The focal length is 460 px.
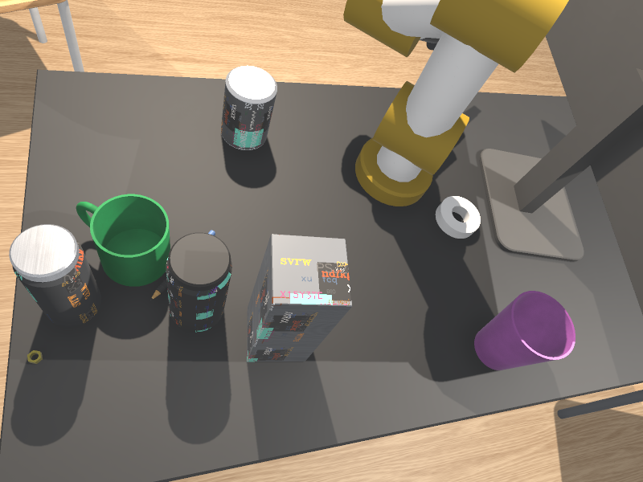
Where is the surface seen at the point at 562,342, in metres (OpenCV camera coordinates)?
(0.311, 0.131, 0.598)

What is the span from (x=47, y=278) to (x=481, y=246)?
0.62 metres

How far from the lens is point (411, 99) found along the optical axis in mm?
623

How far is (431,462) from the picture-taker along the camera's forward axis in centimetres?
133.4

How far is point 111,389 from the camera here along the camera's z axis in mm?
527

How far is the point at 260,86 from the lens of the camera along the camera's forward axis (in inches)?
25.97

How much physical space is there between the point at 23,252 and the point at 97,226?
121 mm

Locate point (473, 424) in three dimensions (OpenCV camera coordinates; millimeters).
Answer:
(465, 563, 1420)

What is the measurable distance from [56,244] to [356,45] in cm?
199.2

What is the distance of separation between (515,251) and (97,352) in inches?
25.07

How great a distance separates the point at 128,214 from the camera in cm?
58.9

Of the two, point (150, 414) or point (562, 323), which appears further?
point (562, 323)

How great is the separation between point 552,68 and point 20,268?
273.2 centimetres

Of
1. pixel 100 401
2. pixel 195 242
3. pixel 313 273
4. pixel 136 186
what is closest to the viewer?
pixel 313 273

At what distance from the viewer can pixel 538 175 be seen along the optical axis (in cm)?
77.6

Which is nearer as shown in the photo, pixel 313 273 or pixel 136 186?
pixel 313 273

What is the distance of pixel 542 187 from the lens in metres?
0.76

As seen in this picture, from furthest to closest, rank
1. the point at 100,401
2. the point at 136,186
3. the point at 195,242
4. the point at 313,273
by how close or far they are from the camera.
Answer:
the point at 136,186 → the point at 100,401 → the point at 195,242 → the point at 313,273

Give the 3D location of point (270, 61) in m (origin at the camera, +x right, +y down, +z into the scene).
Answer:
(-0.217, -0.763, 1.965)

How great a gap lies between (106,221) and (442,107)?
44.2cm

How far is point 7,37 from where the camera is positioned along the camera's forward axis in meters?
1.68

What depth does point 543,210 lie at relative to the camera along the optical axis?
828mm

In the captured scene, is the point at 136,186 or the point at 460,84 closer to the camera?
the point at 460,84
